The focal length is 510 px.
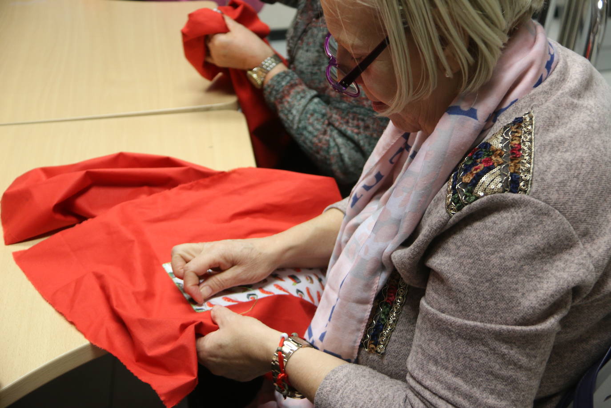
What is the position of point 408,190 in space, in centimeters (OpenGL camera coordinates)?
(14, 2, -71)

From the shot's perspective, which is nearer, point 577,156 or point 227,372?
point 577,156

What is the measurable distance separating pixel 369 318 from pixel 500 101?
1.18ft

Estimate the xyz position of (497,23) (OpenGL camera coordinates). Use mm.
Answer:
(226, 212, -599)

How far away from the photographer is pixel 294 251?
0.97 metres

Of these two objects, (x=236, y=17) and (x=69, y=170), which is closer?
(x=69, y=170)

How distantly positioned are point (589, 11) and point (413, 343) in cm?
68

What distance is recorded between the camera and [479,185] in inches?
23.6

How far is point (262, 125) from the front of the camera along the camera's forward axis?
1.44 m

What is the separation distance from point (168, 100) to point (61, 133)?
288 mm

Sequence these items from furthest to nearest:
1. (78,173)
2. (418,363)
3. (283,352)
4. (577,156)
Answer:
(78,173) > (283,352) > (418,363) > (577,156)

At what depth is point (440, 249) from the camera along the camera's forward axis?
63 cm

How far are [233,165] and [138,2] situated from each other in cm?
127

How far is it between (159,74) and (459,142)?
1134 millimetres

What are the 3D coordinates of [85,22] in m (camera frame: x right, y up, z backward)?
(-0.81, 0.66, -1.87)

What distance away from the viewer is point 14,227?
95 centimetres

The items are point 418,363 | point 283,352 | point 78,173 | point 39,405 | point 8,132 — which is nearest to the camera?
point 418,363

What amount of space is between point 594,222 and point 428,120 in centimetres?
27

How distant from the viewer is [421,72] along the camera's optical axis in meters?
0.65

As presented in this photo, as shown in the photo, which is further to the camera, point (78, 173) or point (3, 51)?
point (3, 51)

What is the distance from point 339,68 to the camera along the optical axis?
2.45ft

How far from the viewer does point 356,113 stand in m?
1.25

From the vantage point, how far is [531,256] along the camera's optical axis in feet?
1.81
